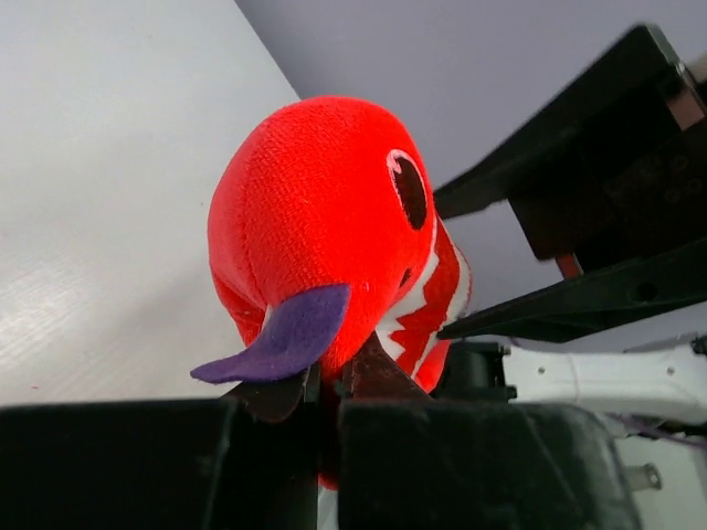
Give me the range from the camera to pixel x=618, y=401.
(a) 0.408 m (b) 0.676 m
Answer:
(a) 0.408 m
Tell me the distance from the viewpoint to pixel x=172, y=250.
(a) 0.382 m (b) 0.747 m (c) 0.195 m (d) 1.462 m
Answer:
(a) 0.382 m
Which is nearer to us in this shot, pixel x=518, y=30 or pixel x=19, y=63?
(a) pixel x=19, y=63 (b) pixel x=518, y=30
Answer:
(a) pixel x=19, y=63
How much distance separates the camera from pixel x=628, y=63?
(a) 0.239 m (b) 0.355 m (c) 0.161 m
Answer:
(c) 0.161 m
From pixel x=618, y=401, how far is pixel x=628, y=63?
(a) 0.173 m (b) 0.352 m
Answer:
(b) 0.352 m
